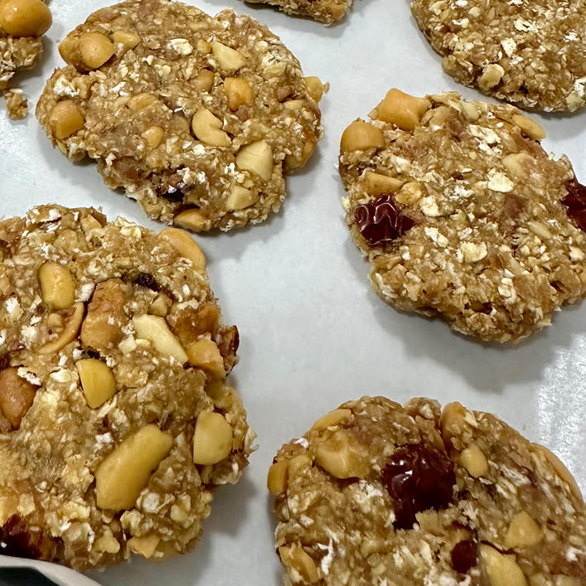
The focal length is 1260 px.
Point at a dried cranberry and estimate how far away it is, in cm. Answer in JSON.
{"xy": [418, 481], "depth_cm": 22.2}
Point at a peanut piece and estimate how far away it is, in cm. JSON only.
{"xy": [130, 467], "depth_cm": 21.8}
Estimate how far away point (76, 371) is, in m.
0.226
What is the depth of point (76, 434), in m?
0.220
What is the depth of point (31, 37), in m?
0.282
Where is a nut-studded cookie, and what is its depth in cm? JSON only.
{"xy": [75, 388], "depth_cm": 22.4}
